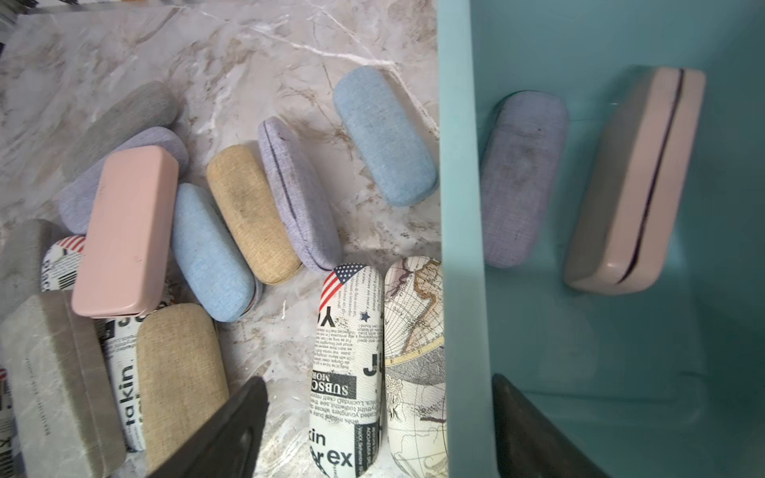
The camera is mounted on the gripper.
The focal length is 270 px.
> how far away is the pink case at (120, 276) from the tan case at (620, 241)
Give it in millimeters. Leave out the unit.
404
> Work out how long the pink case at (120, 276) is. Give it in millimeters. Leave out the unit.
160
